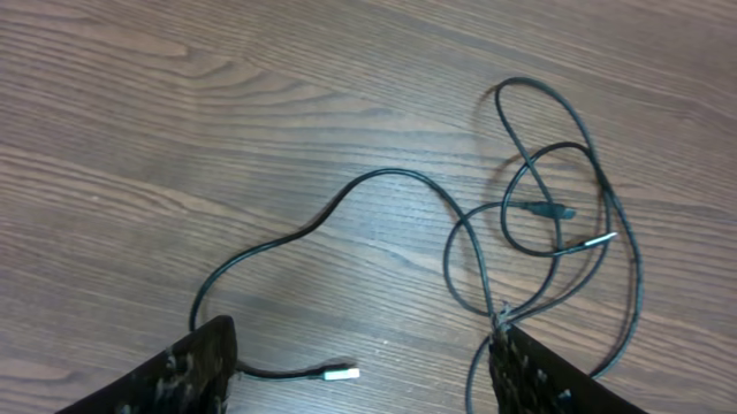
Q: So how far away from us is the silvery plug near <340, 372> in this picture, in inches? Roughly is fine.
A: approximately 13 inches
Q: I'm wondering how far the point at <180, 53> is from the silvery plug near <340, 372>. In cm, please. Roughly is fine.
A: approximately 31 centimeters
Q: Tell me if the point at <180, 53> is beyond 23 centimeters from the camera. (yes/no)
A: yes
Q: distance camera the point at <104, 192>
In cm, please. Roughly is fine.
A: approximately 31 centimeters
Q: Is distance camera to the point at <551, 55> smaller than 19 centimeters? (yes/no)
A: no
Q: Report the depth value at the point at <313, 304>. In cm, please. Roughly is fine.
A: approximately 33 centimeters
